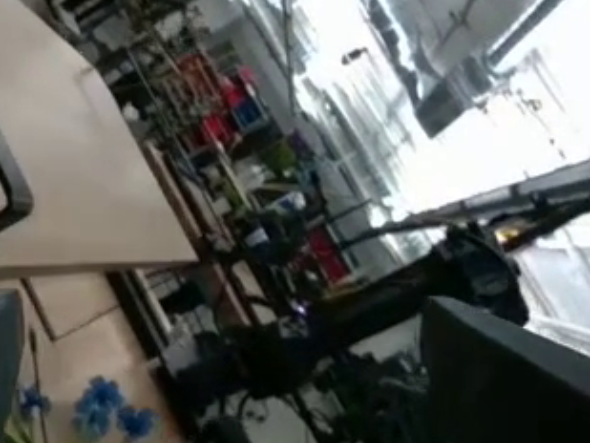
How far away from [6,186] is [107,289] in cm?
64.2

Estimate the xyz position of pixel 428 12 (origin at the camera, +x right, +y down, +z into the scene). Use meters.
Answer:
(0.819, -1.323, 4.118)

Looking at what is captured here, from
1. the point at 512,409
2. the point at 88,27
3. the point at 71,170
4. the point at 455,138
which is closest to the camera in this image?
the point at 512,409

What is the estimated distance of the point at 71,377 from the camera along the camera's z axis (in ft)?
1.713

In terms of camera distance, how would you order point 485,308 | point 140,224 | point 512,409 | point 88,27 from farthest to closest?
1. point 88,27
2. point 485,308
3. point 140,224
4. point 512,409

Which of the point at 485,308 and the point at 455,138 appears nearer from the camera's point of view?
the point at 485,308

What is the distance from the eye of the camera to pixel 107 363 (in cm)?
61.8

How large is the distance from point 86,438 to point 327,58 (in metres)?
4.156

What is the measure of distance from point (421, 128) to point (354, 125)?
44.8cm

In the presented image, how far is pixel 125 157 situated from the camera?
18.16 inches

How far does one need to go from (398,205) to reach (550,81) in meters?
1.168

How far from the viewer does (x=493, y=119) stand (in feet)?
12.335

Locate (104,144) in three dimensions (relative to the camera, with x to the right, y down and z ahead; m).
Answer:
(-0.132, -0.054, 0.413)

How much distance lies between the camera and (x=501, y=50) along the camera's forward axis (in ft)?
11.558

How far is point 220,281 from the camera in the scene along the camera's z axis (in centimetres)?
187.7

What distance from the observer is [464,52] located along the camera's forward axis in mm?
4018

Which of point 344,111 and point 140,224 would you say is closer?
point 140,224

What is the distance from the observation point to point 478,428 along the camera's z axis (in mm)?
96

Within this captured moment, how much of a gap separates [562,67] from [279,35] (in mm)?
1950

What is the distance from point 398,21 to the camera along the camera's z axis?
165.23 inches

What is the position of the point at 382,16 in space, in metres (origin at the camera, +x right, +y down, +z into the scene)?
(0.557, -1.356, 4.246)

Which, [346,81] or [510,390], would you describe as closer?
[510,390]

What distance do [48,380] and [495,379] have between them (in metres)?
0.463
